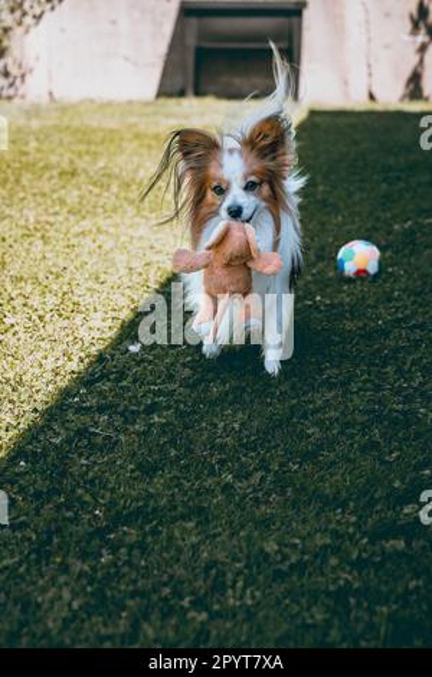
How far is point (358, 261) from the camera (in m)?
5.13
